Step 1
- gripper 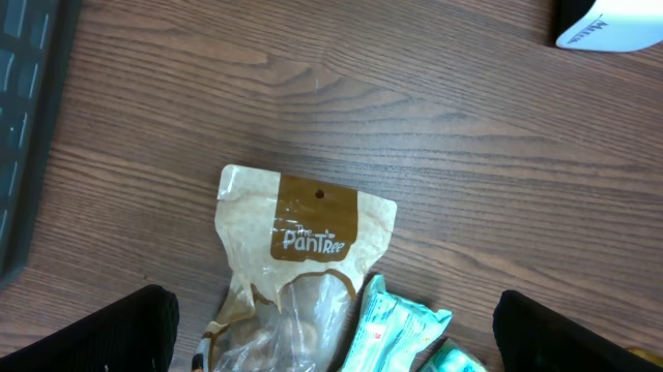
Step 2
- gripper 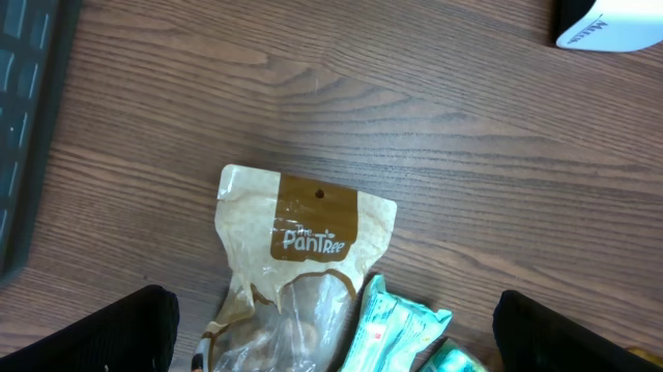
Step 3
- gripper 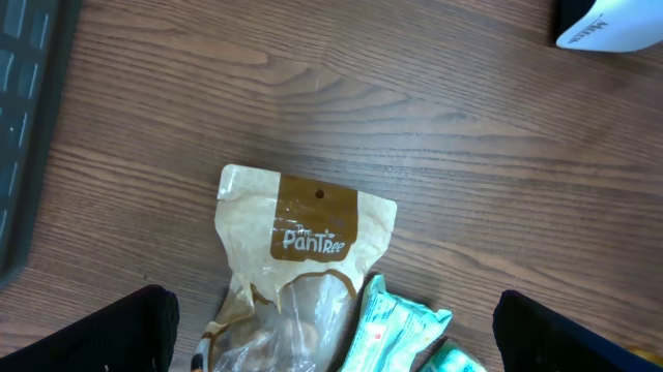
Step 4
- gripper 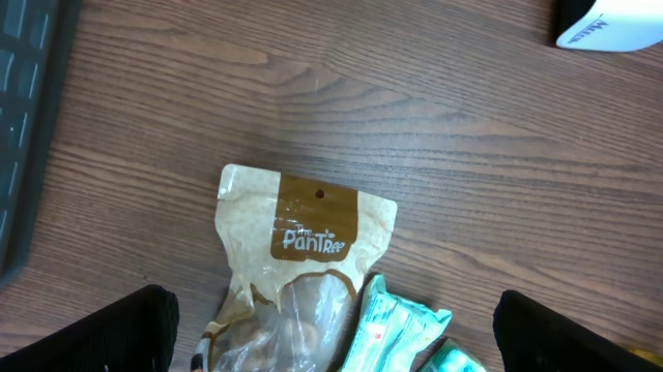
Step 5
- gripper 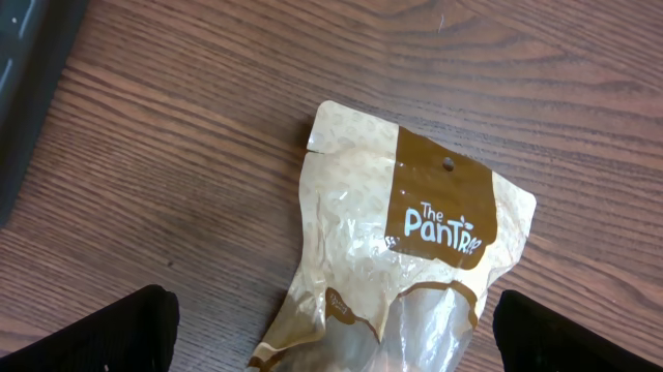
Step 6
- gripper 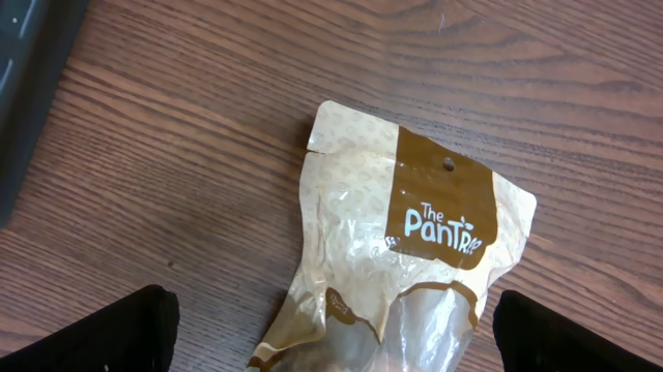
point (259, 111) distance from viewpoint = 20.9 cm
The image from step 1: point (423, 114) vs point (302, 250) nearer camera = point (302, 250)
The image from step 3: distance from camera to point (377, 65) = 30.2 cm
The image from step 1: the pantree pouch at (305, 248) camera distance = 25.0 cm
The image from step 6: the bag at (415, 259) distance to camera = 15.6 cm
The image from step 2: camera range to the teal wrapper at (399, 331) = 27.9 cm
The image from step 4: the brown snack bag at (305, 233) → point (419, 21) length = 21.4 cm
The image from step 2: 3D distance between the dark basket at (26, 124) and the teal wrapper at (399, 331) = 33.1 cm
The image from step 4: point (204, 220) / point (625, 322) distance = 41.4 cm
